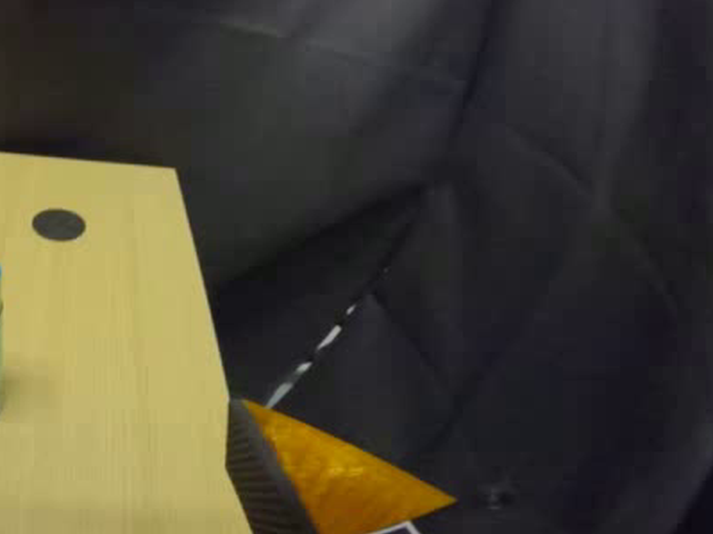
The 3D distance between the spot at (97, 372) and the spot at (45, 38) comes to 469mm.
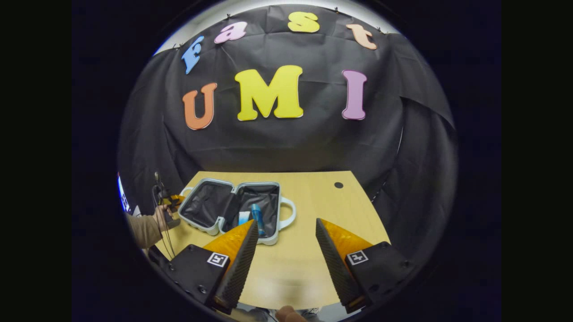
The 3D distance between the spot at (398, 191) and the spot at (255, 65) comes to 1416mm.
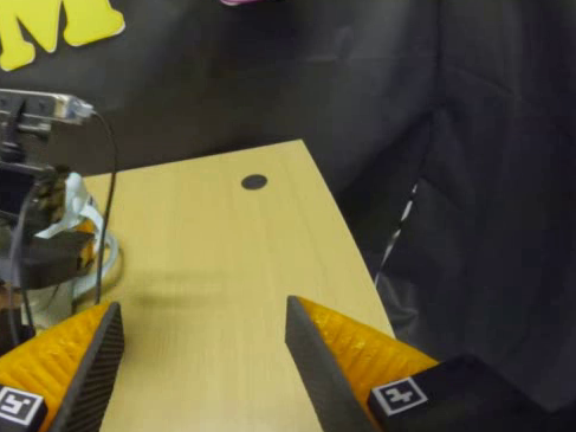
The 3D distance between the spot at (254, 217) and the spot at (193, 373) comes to 375mm.
